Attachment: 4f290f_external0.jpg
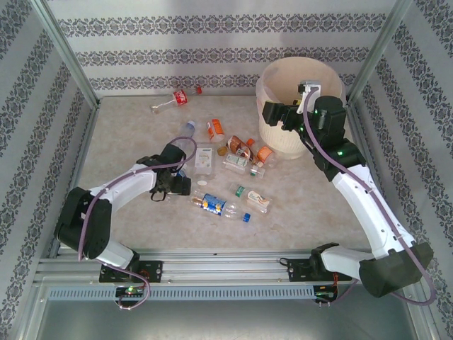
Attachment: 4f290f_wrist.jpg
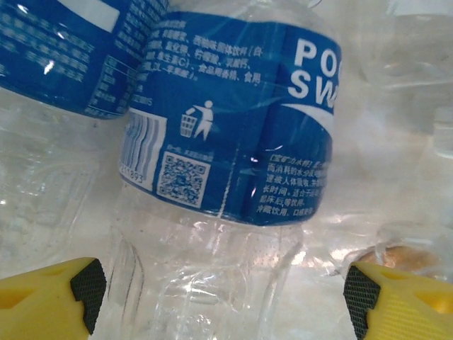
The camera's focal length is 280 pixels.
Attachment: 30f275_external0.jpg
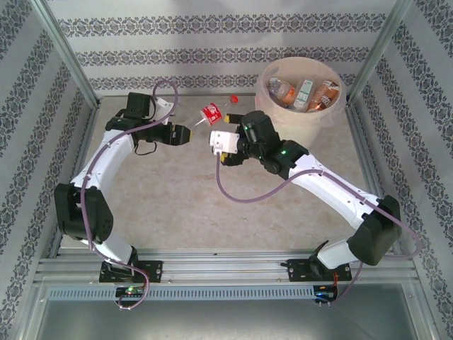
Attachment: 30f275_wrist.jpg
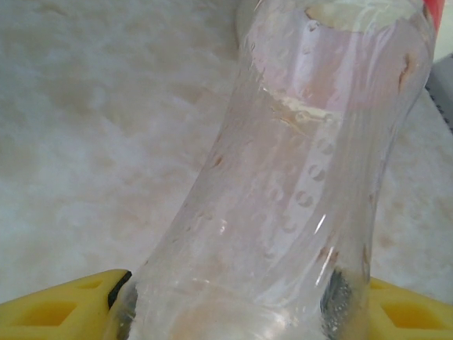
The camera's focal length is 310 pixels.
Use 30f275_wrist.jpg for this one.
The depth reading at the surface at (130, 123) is 318 mm.
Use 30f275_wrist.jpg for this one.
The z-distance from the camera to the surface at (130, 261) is 279 mm.
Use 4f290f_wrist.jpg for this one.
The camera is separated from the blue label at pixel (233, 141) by 64 mm.
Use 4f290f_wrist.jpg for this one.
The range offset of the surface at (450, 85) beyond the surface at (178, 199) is 53 mm.
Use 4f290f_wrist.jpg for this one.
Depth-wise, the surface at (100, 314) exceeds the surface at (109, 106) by 64 mm.
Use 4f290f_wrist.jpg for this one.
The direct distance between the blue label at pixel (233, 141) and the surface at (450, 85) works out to 116 mm.
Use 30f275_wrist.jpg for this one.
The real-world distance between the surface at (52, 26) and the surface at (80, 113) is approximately 97 mm.
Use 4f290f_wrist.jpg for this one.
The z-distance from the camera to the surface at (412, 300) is 66 mm.
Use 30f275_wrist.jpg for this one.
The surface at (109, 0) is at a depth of 349 mm.
